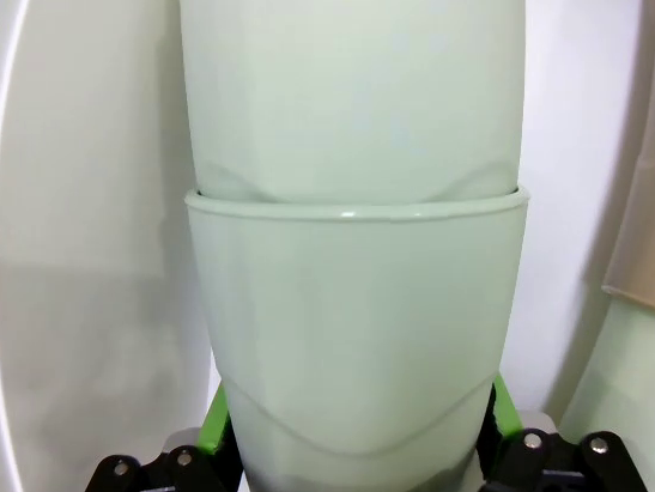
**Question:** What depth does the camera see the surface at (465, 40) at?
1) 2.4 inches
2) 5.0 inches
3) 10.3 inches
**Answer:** 1)

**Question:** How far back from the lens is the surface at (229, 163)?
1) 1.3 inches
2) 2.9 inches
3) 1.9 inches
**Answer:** 2)

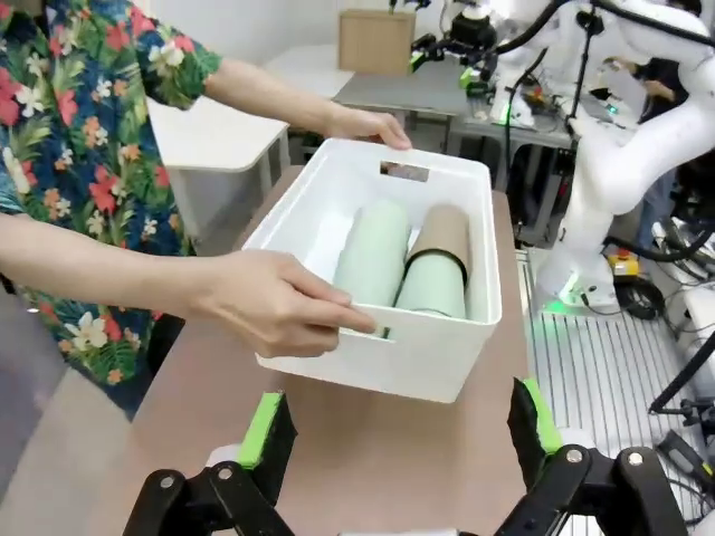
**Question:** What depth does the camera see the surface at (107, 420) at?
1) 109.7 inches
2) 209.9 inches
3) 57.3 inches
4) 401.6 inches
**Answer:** 3)

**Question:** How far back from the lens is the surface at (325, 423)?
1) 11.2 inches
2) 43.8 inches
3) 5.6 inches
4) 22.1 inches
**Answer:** 4)

